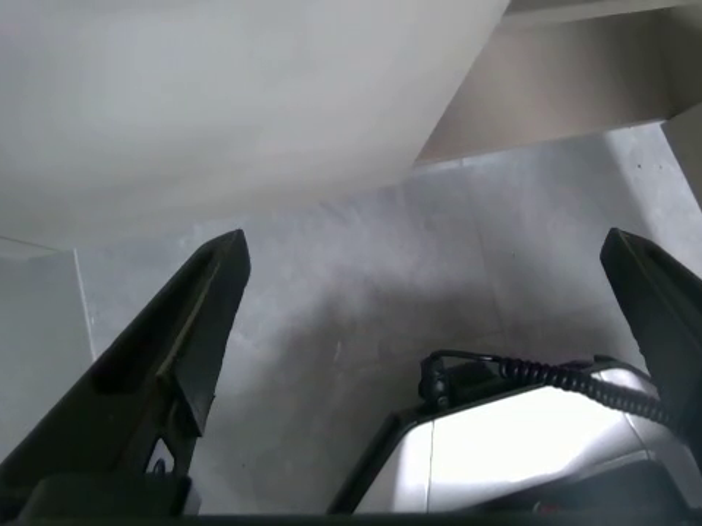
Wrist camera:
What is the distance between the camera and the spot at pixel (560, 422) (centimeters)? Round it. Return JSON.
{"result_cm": 46}

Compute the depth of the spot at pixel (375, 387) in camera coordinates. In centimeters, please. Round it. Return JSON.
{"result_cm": 67}

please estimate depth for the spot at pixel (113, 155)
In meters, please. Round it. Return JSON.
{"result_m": 0.32}

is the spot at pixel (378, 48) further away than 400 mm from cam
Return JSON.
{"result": false}

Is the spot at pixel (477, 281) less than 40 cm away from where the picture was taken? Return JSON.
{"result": false}

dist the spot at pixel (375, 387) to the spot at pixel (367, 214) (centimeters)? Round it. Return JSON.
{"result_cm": 25}

